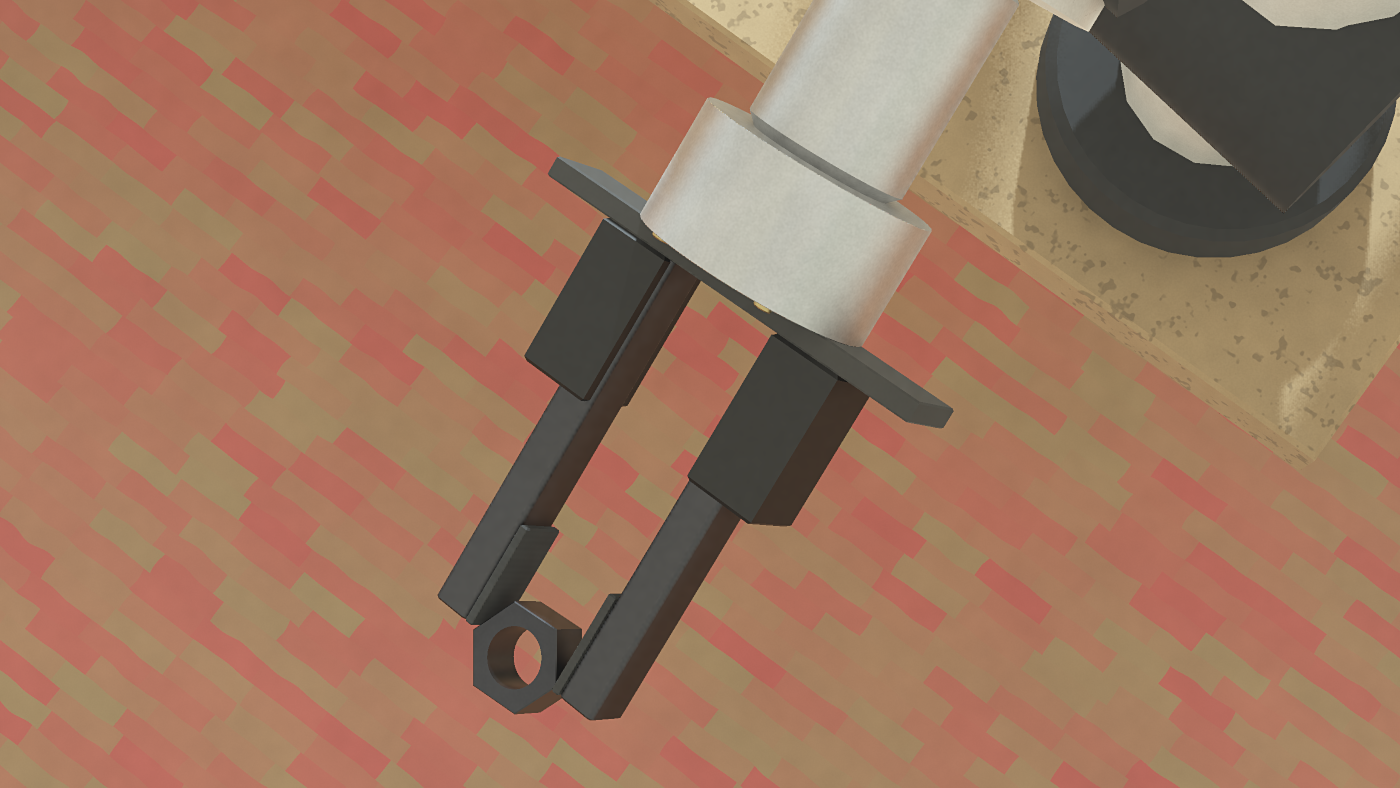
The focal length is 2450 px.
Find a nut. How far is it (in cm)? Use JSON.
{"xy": [500, 655], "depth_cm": 65.3}
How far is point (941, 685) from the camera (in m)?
1.721
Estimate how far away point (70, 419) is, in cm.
175.6
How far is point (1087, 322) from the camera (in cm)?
176.7
